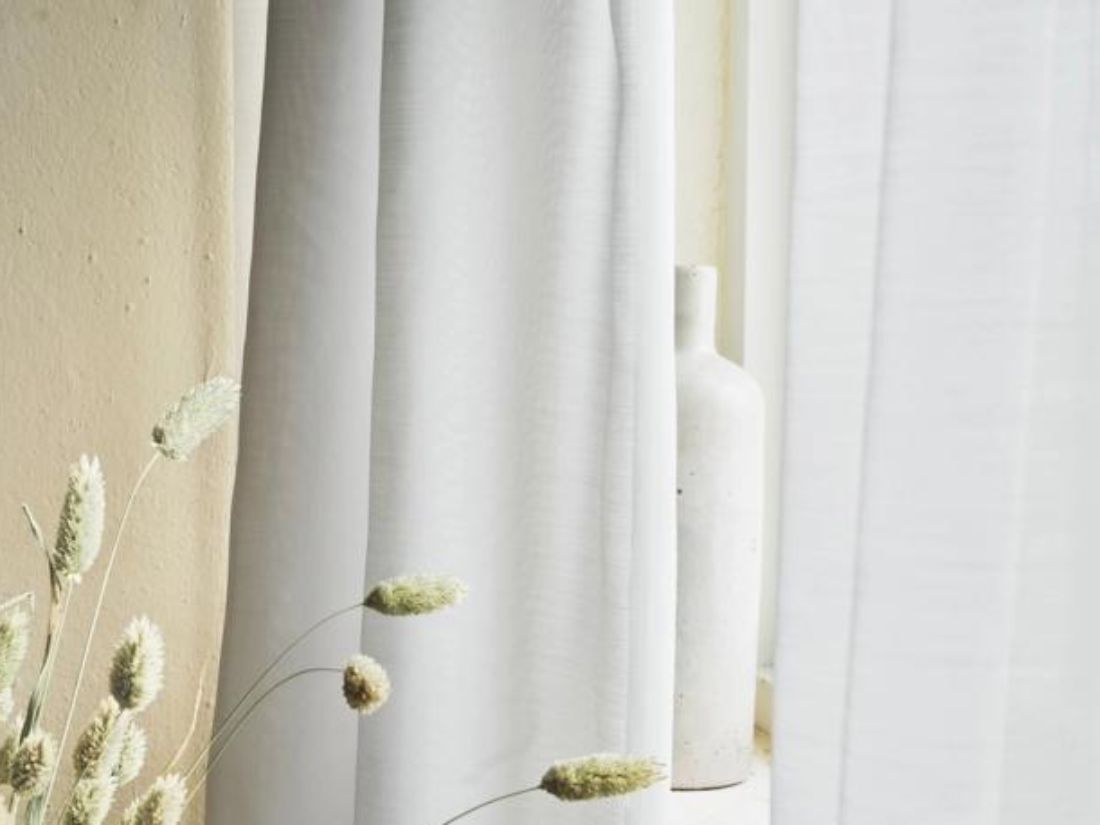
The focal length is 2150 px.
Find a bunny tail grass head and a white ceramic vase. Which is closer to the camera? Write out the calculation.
Bunny tail grass head: pixel (80, 521), depth ≈ 74.9 cm
White ceramic vase: pixel (715, 546), depth ≈ 93.2 cm
Compare the depths: 74.9 < 93.2
Closer to the camera: bunny tail grass head
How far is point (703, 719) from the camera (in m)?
0.945
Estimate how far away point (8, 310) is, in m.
1.016
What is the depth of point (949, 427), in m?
0.635
